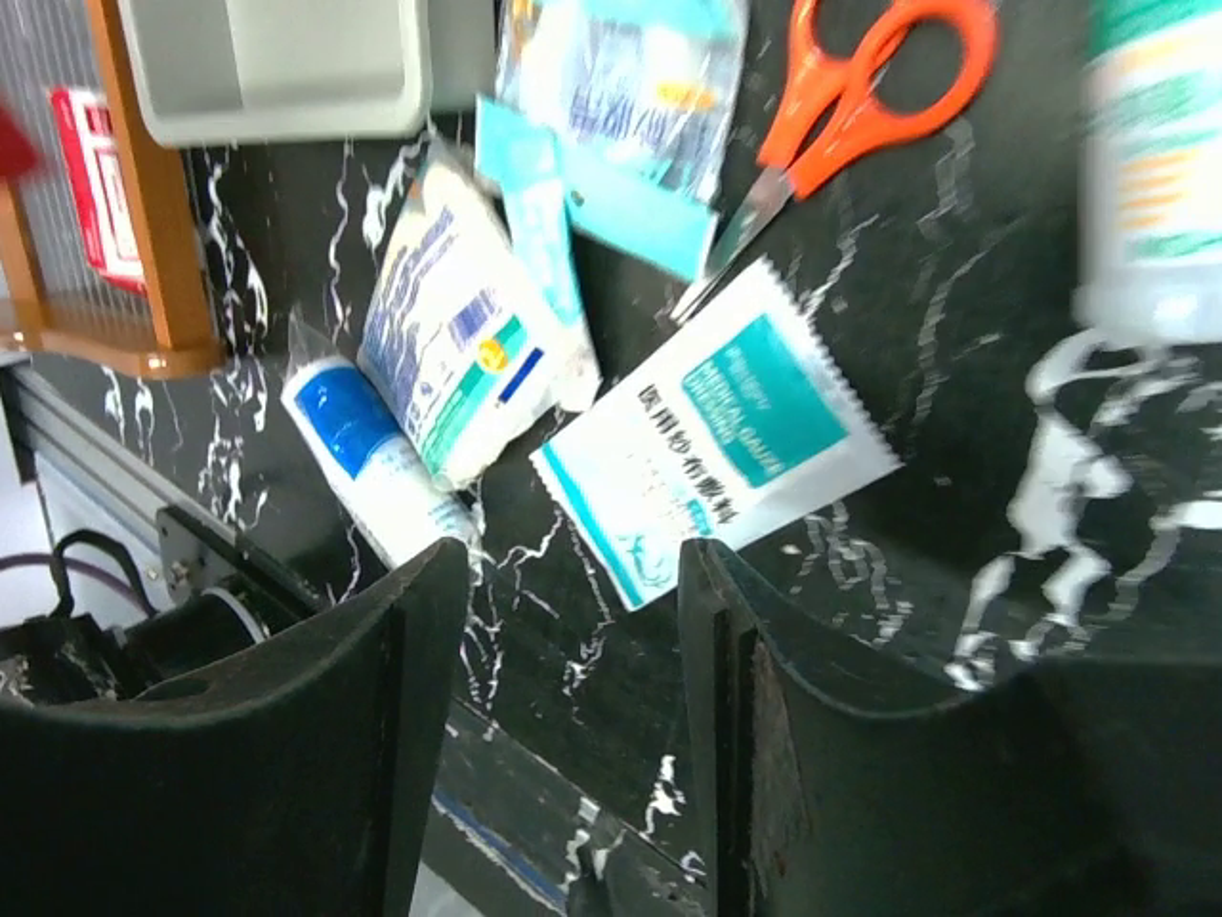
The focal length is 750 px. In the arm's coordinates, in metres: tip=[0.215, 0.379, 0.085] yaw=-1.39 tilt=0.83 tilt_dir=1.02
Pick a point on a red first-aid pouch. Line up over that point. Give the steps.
Red first-aid pouch: pixel (83, 115)
Where the gripper would land: (733, 461)
Gap right in the image ≈ -0.261 m
Gap up in the image ≈ 0.089 m
Image right, in the arm's axes = (cos(yaw), sin(yaw)) = (cos(-1.39), sin(-1.39)) = (0.180, -0.984)
Image up, in the arm's axes = (-sin(yaw), cos(yaw)) = (0.984, 0.180)
Move = gap right × image right + gap up × image up = -0.261 × (0.180, -0.984) + 0.089 × (0.984, 0.180) = (0.041, 0.273) m
Target = tip + move = (0.215, 0.379) + (0.041, 0.273) = (0.256, 0.652) m
Distance to move = √(0.041² + 0.273²) = 0.276 m
Lined up before moving (within 0.02 m)? 0.276 ≥ 0.02, so no
